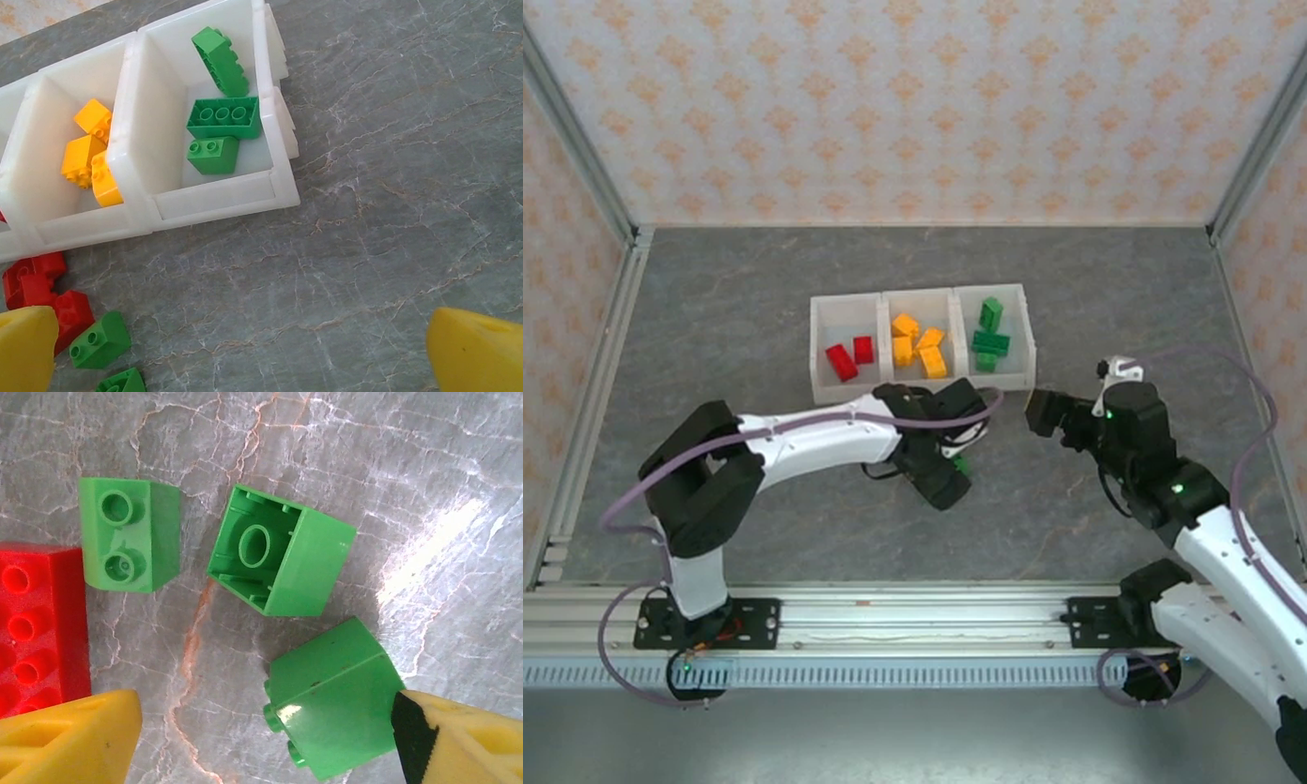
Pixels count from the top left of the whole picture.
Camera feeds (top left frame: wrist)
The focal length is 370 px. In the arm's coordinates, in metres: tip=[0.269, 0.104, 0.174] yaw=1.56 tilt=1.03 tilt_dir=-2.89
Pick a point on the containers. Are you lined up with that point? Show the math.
Containers: at (140, 214)
Spot straight below the gripper: (349, 365)
Offset right in the picture ≈ -0.136 m
Offset up in the picture ≈ 0.108 m
Picture right, in the arm's axes = (cos(yaw), sin(yaw)) = (cos(1.56), sin(1.56)) = (0.011, 1.000)
Picture up, in the arm's axes = (-sin(yaw), cos(yaw)) = (-1.000, 0.011)
Move = offset right × picture right + offset up × picture up = -0.136 × (0.011, 1.000) + 0.108 × (-1.000, 0.011) = (-0.109, -0.135) m
New position = tip + move = (0.269, 0.104) + (-0.109, -0.135) = (0.160, -0.031) m
Distance to move = √((-0.109)² + (-0.135)²) = 0.174 m
Lined up (within 0.02 m)? 0.174 ≥ 0.02, so no
